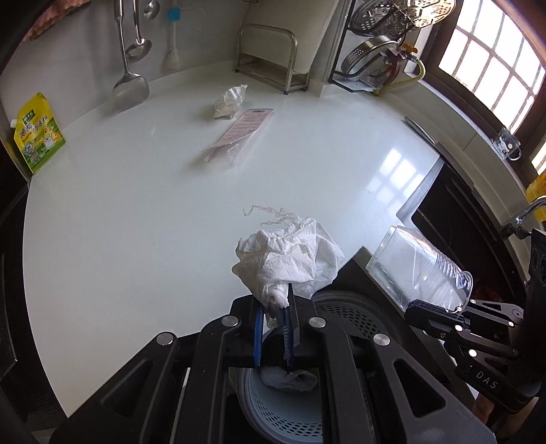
<question>Depth reading at point (x=168, y=239) in millimeters? Answer in JSON.</question>
<answer>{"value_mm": 221}</answer>
<question>Give me the difference in range between point (x=408, y=129) and point (x=191, y=170), the first being farther. In millimeters, please. Answer in JSON.</question>
<answer>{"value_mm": 196}</answer>
<question>how far point (x=416, y=102) from point (x=390, y=326)
In millimeters, please. Answer in JSON.</question>
<answer>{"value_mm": 681}</answer>
<question>Estimate depth: point (x=200, y=236). In millimeters, please. Answer in JSON.</question>
<answer>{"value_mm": 229}</answer>
<question>How far off is point (x=390, y=326) from whoever took this picture in millimeters? Answer in JSON.</question>
<answer>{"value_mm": 261}</answer>
<question>distance camera point (x=416, y=102)
In millimeters, please. Answer in JSON.</question>
<answer>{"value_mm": 482}</answer>
